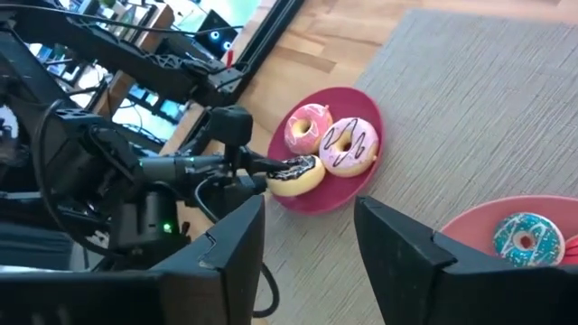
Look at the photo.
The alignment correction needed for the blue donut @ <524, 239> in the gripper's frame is 184mm right and 88mm down.
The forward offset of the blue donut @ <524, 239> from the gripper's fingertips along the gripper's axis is 106mm.
